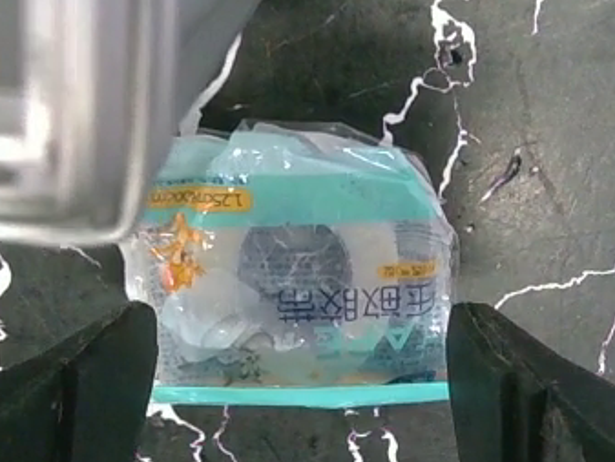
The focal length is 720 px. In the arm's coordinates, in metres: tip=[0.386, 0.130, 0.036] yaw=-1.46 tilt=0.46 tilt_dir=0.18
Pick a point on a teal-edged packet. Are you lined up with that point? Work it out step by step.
Teal-edged packet: at (291, 252)
Going straight down, the gripper lands at: (302, 292)
Offset right in the image ≈ -0.003 m
Offset up in the image ≈ 0.010 m
Image right, in the arm's axes = (cos(yaw), sin(yaw)) = (cos(-1.46), sin(-1.46)) = (0.111, -0.994)
Image up, in the arm's axes = (-sin(yaw), cos(yaw)) = (0.994, 0.111)
Move = offset right · image right + offset up · image up = -0.003 · (0.111, -0.994) + 0.010 · (0.994, 0.111) = (0.010, 0.004) m
Target = tip + move = (0.386, 0.130) + (0.010, 0.004) = (0.396, 0.134) m
Distance to move = √(0.010² + 0.004²) = 0.011 m
Lined up (within 0.02 m)? 0.011 < 0.02, so yes
